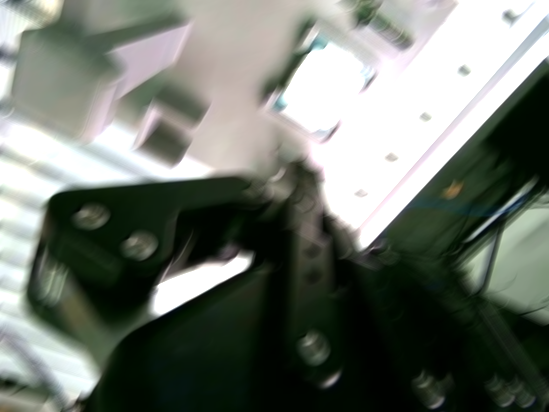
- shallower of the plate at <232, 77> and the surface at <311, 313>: surface at <311, 313>
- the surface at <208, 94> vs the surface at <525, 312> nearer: surface at <208, 94>
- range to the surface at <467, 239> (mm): 1204
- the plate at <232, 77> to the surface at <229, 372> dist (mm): 217
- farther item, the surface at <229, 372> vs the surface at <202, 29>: surface at <202, 29>
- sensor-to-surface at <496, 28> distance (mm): 229
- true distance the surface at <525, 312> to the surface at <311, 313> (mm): 1775
